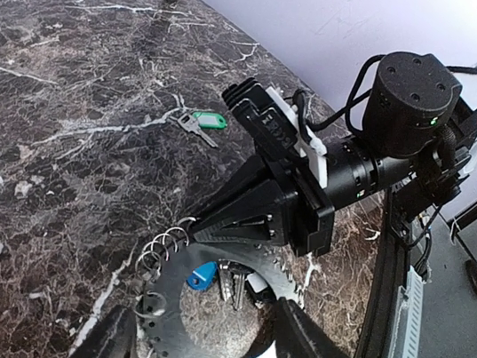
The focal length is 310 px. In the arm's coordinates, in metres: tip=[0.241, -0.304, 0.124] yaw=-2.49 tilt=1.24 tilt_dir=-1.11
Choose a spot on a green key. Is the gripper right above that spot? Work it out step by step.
Green key: at (212, 121)
Spot straight below the gripper: (120, 351)
Gap right in the image ≈ 0.073 m
Gap up in the image ≈ 0.264 m
Image right, in the arm's axes = (cos(yaw), sin(yaw)) = (cos(-2.49), sin(-2.49)) = (-0.795, -0.606)
Image up, in the arm's axes = (-sin(yaw), cos(yaw)) = (0.606, -0.795)
Move = gap right * image right + gap up * image up = 0.073 * (-0.795, -0.606) + 0.264 * (0.606, -0.795) = (0.102, -0.254) m
Goal = tip + move = (0.241, -0.304) + (0.102, -0.254) = (0.343, -0.558) m
Length of the move = sqrt(0.102^2 + (-0.254)^2) = 0.274 m
Lined up (within 0.02 m)? 0.274 >= 0.02, so no
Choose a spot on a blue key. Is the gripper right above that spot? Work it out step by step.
Blue key: at (201, 278)
Spot straight below the gripper: (120, 351)
Gap right in the image ≈ 0.058 m
Gap up in the image ≈ 0.066 m
Image right, in the arm's axes = (cos(yaw), sin(yaw)) = (cos(-2.49), sin(-2.49)) = (-0.795, -0.606)
Image up, in the arm's axes = (-sin(yaw), cos(yaw)) = (0.606, -0.795)
Move = gap right * image right + gap up * image up = 0.058 * (-0.795, -0.606) + 0.066 * (0.606, -0.795) = (-0.006, -0.088) m
Goal = tip + move = (0.241, -0.304) + (-0.006, -0.088) = (0.235, -0.392) m
Length of the move = sqrt((-0.006)^2 + (-0.088)^2) = 0.088 m
Lined up (within 0.02 m)? 0.088 >= 0.02, so no
